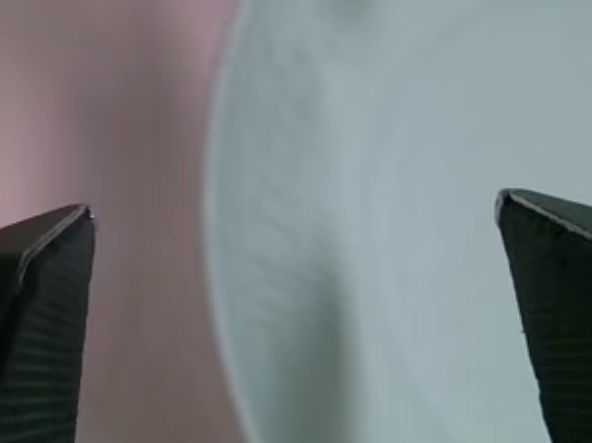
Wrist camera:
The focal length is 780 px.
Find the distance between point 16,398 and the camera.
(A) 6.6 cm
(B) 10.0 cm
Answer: (A) 6.6 cm
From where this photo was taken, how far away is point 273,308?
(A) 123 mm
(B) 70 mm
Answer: (A) 123 mm
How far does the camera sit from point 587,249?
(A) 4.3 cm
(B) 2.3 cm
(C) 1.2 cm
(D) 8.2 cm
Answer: (D) 8.2 cm
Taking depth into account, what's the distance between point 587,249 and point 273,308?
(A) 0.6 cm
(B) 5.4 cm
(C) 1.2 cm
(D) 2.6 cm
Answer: (B) 5.4 cm
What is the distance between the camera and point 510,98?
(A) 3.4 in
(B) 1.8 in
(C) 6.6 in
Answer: (C) 6.6 in
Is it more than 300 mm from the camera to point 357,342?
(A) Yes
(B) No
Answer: (B) No
